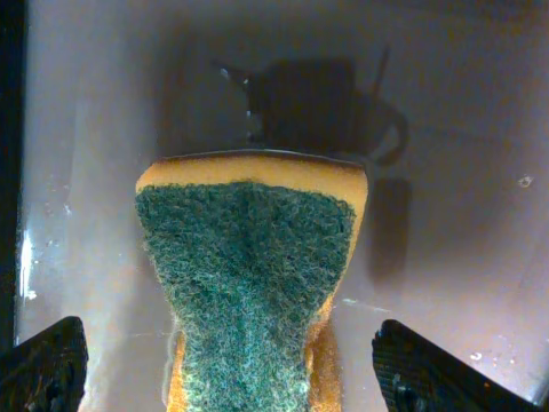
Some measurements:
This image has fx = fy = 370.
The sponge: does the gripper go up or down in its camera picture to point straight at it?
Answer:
Up
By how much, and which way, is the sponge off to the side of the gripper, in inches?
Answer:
0.2 inches right
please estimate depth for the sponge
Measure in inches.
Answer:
3.2 inches
